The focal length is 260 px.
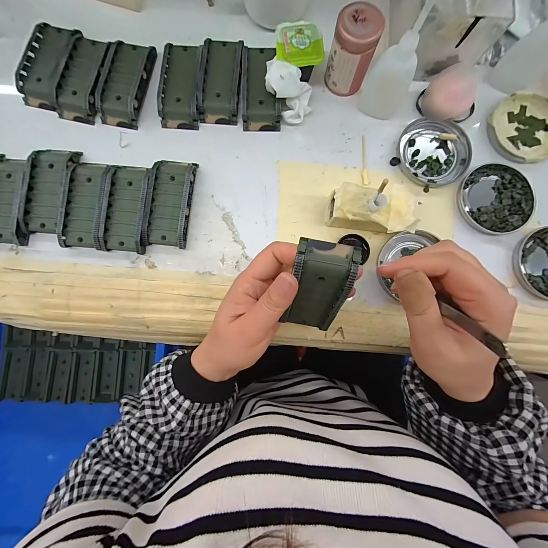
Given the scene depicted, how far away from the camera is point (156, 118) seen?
0.30 metres

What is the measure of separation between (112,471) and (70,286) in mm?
181

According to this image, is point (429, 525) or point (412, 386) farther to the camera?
point (412, 386)

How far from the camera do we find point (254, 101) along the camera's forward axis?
29.2 cm

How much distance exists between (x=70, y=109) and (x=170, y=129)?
0.11 m

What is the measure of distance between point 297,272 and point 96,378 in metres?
0.52

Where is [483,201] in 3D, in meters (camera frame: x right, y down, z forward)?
(0.235, -0.081, 0.292)

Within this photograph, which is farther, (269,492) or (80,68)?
(80,68)

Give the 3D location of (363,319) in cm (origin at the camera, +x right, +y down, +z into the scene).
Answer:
(9.5, 4.8, 27.8)

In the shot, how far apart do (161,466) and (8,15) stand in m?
0.54

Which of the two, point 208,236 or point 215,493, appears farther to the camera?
point 208,236

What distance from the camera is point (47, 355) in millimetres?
498

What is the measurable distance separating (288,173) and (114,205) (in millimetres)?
192

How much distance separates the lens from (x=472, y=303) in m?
0.17

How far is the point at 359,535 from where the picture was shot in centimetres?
15.3

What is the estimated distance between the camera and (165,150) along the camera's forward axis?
0.978 ft

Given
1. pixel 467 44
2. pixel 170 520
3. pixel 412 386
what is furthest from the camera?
pixel 467 44

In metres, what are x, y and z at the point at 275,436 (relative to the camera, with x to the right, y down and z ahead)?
(0.001, 0.119, 0.191)

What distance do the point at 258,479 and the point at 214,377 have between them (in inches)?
3.53

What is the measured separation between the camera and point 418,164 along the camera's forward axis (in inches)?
11.67

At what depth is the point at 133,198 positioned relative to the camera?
11.03 inches

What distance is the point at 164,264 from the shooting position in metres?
0.28

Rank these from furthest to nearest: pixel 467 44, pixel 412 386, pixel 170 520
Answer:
pixel 467 44 > pixel 412 386 > pixel 170 520
